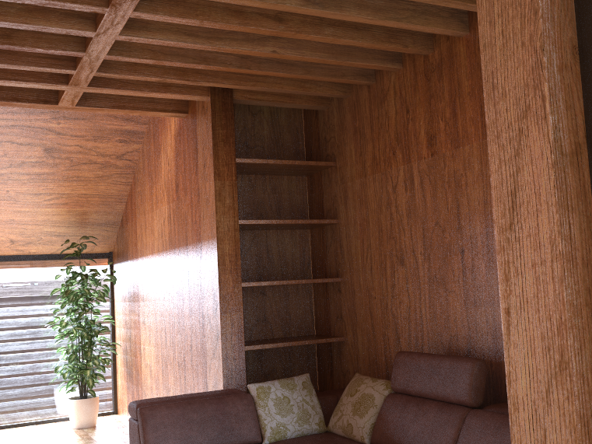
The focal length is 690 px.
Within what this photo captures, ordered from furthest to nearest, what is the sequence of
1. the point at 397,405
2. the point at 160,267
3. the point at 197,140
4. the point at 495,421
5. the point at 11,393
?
1. the point at 11,393
2. the point at 160,267
3. the point at 197,140
4. the point at 397,405
5. the point at 495,421

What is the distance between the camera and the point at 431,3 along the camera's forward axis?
9.70 ft

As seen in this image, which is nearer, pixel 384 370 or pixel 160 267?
pixel 384 370

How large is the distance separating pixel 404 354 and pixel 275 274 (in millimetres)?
1432

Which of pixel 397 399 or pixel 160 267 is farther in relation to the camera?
pixel 160 267

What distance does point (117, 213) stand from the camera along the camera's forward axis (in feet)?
20.7

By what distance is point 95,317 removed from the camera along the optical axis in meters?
6.25

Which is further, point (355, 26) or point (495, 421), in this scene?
point (355, 26)

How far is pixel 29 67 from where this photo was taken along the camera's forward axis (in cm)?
350

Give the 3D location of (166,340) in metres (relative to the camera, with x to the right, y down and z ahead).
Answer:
(-0.96, 0.88, 5.09)

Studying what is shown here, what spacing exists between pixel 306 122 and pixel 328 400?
6.41 ft

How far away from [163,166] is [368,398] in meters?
2.44

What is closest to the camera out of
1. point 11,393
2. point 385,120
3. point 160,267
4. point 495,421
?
point 495,421

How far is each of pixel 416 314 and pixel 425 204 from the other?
1.98ft

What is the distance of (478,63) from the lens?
3281mm

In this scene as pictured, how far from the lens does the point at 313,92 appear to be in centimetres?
422

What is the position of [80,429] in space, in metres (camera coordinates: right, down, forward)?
(-1.85, 1.79, 5.95)

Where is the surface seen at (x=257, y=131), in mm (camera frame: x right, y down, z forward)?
(-267, -620, 4753)

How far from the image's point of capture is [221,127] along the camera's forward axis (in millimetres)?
4187

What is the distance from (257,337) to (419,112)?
6.12 ft

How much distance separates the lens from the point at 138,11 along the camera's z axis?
2.90 metres

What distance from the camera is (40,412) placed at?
6.35 meters

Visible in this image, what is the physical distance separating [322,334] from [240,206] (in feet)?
3.39
